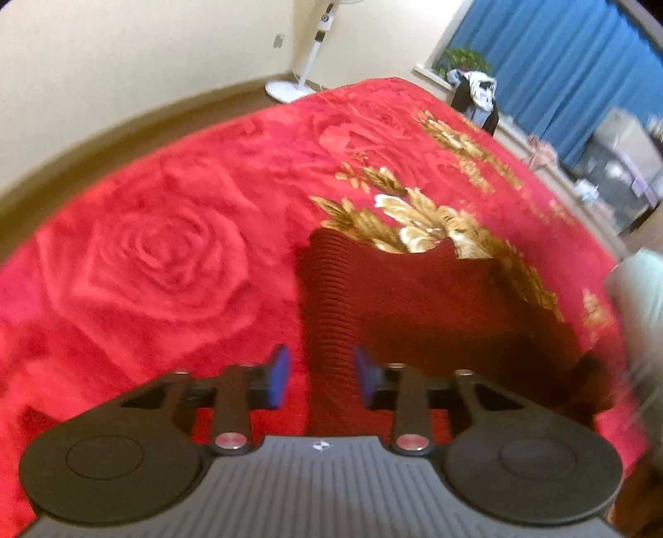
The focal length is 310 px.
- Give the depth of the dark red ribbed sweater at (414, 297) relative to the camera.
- approximately 28.7 cm
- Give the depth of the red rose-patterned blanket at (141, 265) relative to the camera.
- approximately 22.1 cm
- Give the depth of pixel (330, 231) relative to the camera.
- approximately 26.8 cm
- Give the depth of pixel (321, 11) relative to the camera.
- approximately 126.1 cm
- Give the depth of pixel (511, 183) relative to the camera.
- approximately 79.9 cm
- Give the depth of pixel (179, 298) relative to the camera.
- approximately 21.9 cm
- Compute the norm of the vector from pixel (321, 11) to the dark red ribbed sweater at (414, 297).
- approximately 180.2 cm
